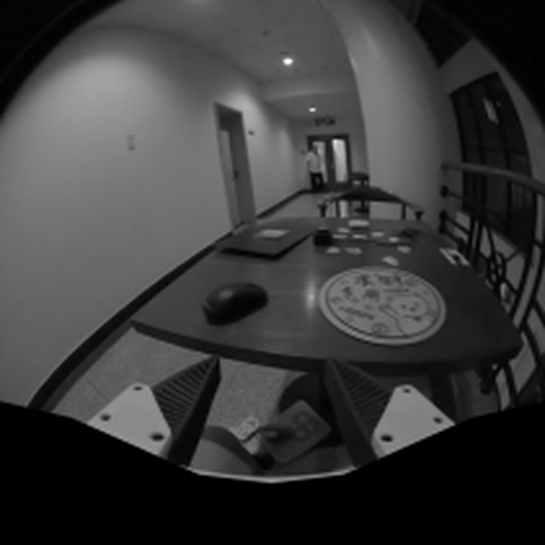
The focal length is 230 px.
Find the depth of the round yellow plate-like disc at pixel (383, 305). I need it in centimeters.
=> 25.4 cm
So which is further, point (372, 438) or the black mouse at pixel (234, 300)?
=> The black mouse at pixel (234, 300)
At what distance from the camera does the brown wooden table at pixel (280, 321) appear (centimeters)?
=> 26.0 cm
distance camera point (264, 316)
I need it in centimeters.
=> 27.4 cm
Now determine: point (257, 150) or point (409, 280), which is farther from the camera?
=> Point (257, 150)
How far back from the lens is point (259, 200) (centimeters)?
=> 353.7 cm
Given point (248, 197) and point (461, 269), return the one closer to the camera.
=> Point (461, 269)
